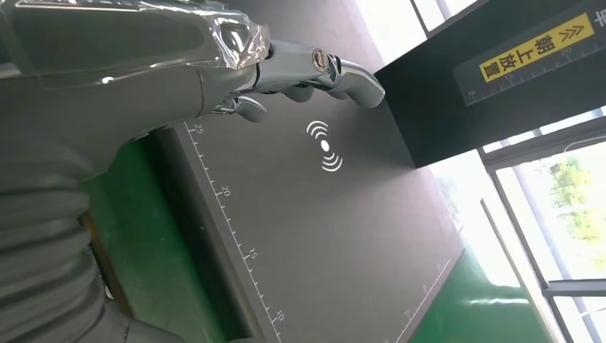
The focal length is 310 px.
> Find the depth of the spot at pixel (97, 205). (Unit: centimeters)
18.7
